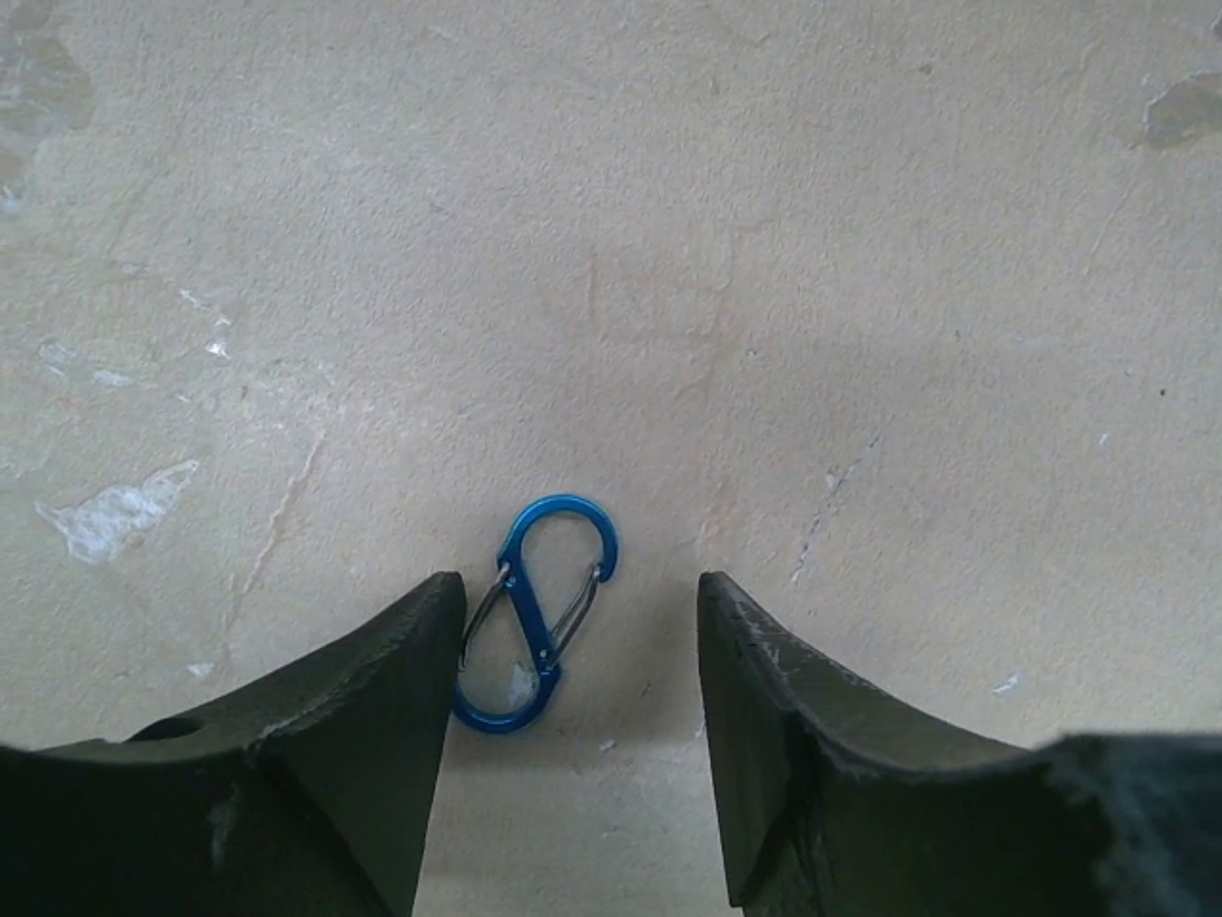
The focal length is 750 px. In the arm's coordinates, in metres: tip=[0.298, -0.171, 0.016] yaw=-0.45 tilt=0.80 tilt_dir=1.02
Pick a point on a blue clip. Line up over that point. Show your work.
Blue clip: at (545, 640)
Spot straight below the gripper: (577, 582)
Gap right in the image ≈ -0.006 m
Gap up in the image ≈ -0.012 m
Image right, in the arm's axes = (cos(yaw), sin(yaw)) = (cos(-0.45), sin(-0.45)) = (0.900, -0.435)
Image up, in the arm's axes = (-sin(yaw), cos(yaw)) = (0.435, 0.900)
Move = gap right * image right + gap up * image up = -0.006 * (0.900, -0.435) + (-0.012) * (0.435, 0.900) = (-0.011, -0.008) m
Goal = tip + move = (0.298, -0.171) + (-0.011, -0.008) = (0.287, -0.179) m
Distance to move = sqrt((-0.011)^2 + (-0.008)^2) = 0.014 m
Lined up to begin with (within 0.02 m)? 0.014 < 0.02, so yes
